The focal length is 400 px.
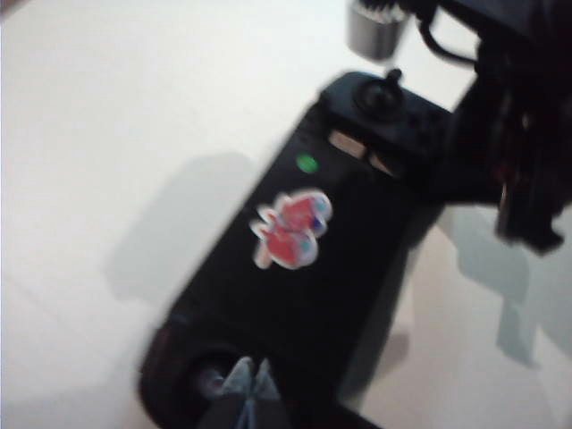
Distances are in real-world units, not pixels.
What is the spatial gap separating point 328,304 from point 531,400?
0.137 metres

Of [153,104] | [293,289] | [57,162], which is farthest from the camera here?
[153,104]

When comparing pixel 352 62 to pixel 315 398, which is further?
pixel 352 62

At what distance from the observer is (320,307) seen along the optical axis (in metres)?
0.180

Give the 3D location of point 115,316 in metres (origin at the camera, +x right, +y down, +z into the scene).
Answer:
(-0.081, 0.046, 0.186)

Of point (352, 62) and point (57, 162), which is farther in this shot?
point (352, 62)

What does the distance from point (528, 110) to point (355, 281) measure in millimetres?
102

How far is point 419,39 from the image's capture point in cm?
31.1

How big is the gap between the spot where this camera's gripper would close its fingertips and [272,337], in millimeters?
72

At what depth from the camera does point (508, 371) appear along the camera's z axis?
22.7cm

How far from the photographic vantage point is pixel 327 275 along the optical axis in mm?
189

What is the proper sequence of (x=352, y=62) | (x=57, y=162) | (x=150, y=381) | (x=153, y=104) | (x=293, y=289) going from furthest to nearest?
1. (x=352, y=62)
2. (x=153, y=104)
3. (x=57, y=162)
4. (x=293, y=289)
5. (x=150, y=381)

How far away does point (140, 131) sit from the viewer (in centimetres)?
22.6

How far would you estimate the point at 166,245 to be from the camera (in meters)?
0.205

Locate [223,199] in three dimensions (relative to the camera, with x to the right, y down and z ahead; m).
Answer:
(-0.038, -0.009, 0.223)

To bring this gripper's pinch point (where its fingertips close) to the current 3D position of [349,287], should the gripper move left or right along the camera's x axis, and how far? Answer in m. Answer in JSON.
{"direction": "right", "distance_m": 0.035}

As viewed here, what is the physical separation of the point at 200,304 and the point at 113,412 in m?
0.059

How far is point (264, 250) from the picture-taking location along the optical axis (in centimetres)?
18.7

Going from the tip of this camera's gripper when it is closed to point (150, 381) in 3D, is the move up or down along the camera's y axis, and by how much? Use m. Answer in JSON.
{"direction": "down", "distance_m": 0.022}

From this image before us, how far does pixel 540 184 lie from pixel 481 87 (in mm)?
55

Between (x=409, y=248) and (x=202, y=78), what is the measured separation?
0.163 meters

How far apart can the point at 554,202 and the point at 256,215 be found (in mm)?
122

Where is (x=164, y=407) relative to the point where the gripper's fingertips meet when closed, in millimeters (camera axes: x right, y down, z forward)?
(-37, 31, 50)

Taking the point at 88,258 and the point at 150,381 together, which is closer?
the point at 150,381

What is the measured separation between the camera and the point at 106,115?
0.224 meters

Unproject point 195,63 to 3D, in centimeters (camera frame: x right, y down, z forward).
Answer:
(-6.1, -9.5, 25.3)

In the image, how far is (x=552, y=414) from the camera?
0.733ft
